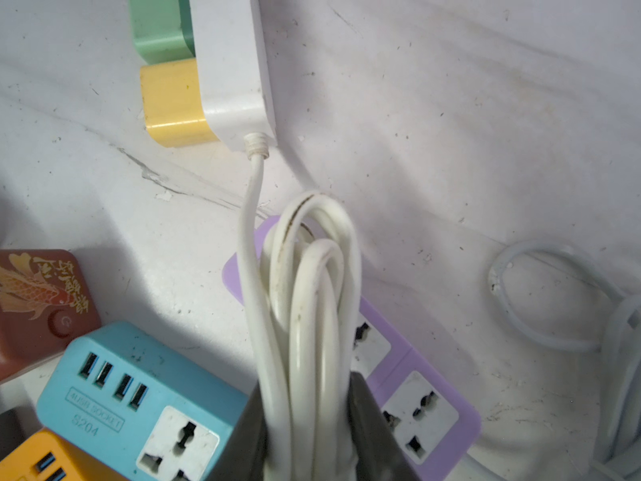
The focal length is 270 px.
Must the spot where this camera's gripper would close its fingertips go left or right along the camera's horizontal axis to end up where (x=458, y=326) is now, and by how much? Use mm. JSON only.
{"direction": "right", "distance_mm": 93}

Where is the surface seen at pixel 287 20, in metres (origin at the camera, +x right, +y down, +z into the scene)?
(-0.022, -0.139, 0.181)

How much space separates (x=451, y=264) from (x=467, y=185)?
0.165 feet

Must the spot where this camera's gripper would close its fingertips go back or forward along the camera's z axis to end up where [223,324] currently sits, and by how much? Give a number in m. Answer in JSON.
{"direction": "forward", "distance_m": 0.077}

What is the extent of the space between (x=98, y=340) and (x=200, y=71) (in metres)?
0.142

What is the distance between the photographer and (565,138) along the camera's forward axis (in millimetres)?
188

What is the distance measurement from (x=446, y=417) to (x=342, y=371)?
0.106 m

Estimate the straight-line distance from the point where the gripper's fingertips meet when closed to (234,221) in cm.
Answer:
11.4

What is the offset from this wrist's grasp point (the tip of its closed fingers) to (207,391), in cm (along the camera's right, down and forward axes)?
(-6.2, 3.2, 5.9)

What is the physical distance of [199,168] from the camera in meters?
0.176

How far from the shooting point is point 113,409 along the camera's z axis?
0.457 feet

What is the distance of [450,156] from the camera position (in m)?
0.184

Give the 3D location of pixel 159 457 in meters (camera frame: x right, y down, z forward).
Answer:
(-0.087, 0.109, 0.142)

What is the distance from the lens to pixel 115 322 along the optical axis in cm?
16.2

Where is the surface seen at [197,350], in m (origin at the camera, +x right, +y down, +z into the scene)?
(-0.080, 0.066, 0.171)

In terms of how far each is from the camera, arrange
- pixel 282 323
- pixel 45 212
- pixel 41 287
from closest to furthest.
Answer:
pixel 282 323
pixel 41 287
pixel 45 212

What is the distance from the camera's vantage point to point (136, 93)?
0.176 meters

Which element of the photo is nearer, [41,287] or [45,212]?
[41,287]

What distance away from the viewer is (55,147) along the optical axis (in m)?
0.172

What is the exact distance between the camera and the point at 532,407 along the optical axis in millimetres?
180

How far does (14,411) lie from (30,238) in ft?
0.338

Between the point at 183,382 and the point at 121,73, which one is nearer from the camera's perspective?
the point at 183,382

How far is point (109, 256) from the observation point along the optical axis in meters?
0.171

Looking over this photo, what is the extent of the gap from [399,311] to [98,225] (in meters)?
0.205

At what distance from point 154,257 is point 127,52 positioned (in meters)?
0.132

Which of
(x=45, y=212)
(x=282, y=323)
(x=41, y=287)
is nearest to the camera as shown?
(x=282, y=323)

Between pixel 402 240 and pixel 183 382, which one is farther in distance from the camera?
pixel 402 240
